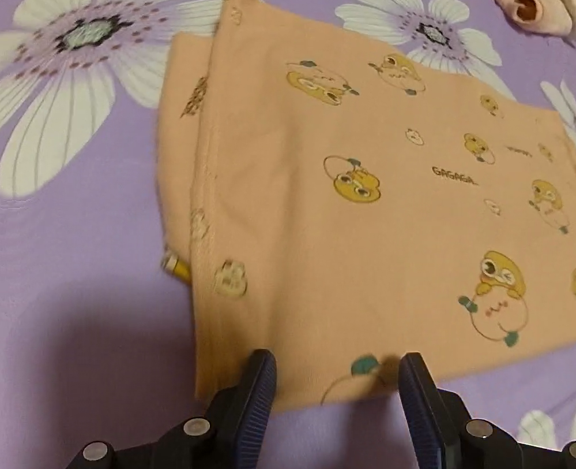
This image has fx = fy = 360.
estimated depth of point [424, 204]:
16 centimetres
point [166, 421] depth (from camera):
10 centimetres
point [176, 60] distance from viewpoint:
17 centimetres
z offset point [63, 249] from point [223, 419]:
4 centimetres
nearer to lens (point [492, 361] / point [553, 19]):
Point [492, 361]
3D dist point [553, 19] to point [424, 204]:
55 centimetres
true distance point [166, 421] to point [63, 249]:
7 centimetres
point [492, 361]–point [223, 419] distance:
12 centimetres
